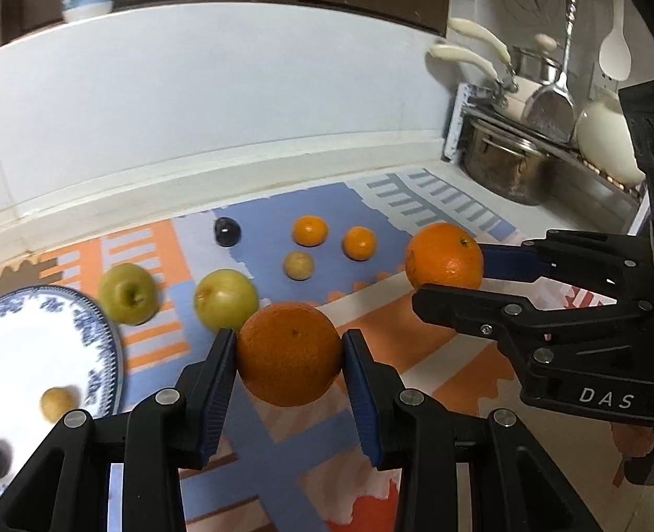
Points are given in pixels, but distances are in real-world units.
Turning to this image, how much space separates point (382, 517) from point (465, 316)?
0.127 m

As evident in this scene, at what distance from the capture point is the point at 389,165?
52.9 centimetres

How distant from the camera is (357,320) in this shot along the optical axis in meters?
0.260

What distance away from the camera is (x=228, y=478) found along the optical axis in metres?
0.150

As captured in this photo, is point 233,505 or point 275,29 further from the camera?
point 275,29

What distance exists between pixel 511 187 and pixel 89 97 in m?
0.631

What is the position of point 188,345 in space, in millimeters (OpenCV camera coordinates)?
(-102, 61, 218)

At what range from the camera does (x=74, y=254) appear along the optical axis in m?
0.265

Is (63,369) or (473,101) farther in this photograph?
(473,101)

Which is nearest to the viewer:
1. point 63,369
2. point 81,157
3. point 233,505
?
point 233,505

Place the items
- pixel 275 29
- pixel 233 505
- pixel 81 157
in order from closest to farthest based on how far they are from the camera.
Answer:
1. pixel 233 505
2. pixel 81 157
3. pixel 275 29

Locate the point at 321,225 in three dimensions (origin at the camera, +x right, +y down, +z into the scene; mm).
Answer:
(-5, -41, 320)

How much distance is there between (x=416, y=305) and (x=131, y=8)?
0.421 metres

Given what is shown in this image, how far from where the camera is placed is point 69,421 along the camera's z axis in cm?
5.6

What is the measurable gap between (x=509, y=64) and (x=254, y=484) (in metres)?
0.649

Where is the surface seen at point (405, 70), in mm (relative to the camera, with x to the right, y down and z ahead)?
(137, -314, 442)

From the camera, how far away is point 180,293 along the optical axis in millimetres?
256

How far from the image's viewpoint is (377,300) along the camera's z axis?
11.05 inches

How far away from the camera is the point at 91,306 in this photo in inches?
8.24

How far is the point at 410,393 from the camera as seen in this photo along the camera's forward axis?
84 mm

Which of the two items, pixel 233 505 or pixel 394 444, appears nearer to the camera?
pixel 394 444
